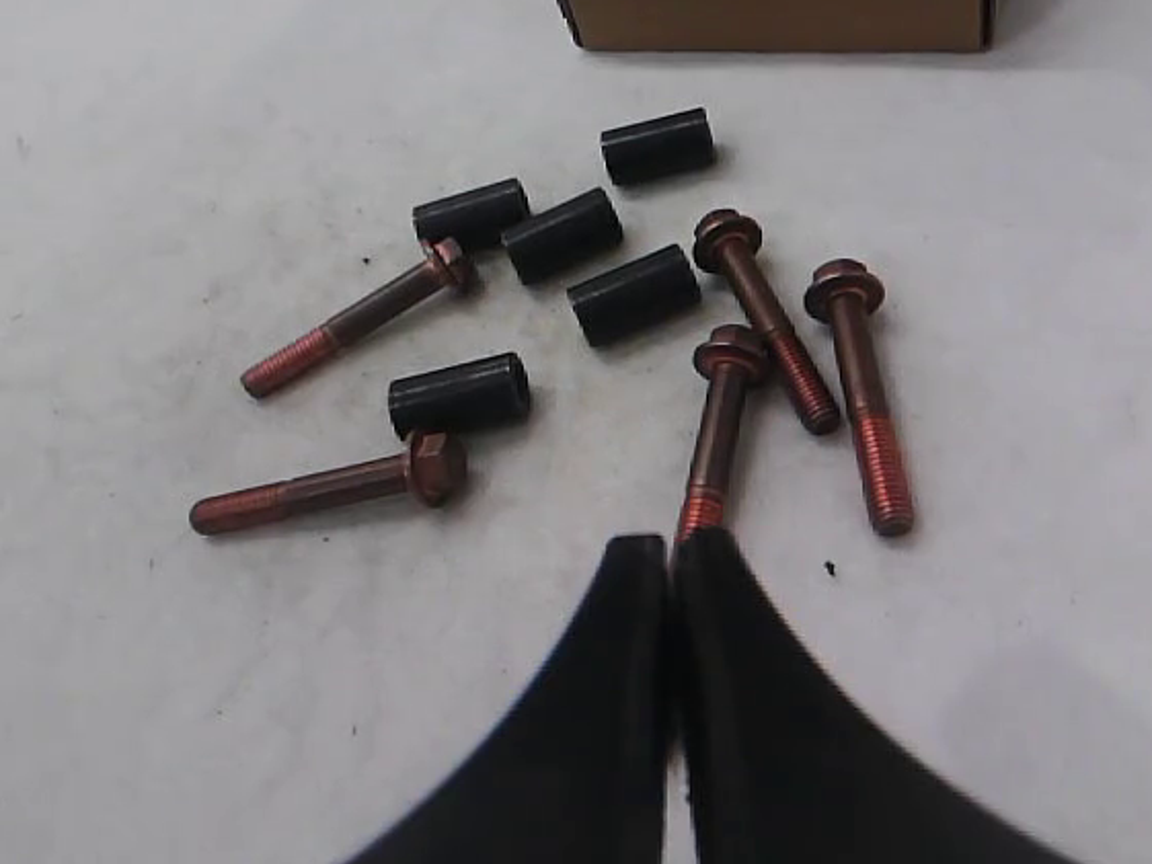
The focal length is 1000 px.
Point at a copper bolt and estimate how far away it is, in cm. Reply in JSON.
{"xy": [426, 470], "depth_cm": 24.2}
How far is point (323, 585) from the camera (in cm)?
24.6
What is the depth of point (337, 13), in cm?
45.1
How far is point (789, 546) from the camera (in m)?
0.224
